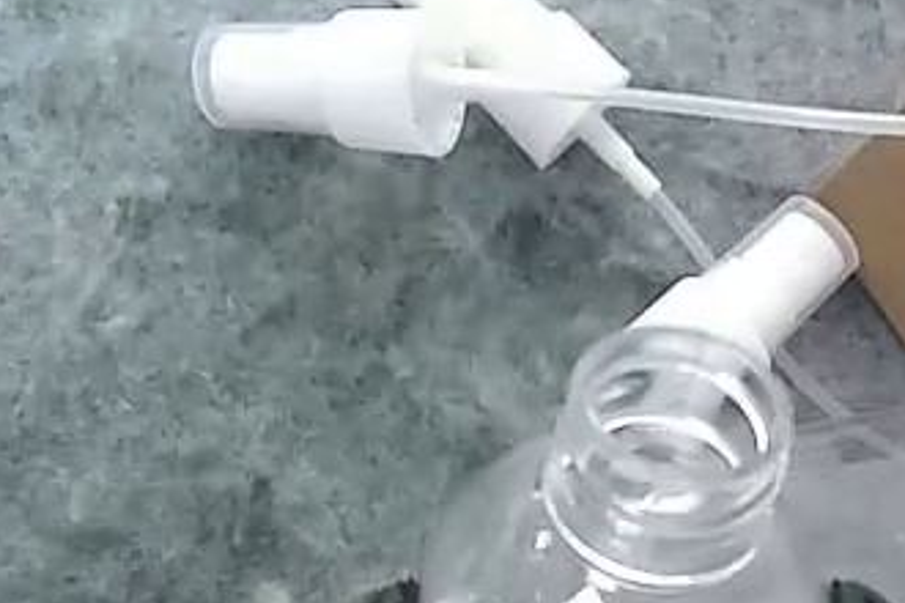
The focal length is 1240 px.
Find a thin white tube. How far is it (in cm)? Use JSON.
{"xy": [475, 83], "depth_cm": 20.1}
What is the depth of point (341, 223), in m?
0.213
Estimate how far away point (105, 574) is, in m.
0.194
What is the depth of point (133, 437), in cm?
19.9
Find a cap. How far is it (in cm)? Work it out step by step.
Pixel: (341, 80)
Edge pixels: (322, 132), (337, 15)
Apparent size = √((337 − 322)² + (132 − 15)²) = 118 px
Actual size ≈ 1.8 cm
Depth = focal length × actual size ÷ apparent size = 1240 × 1.8 ÷ 118 = 18.9 cm
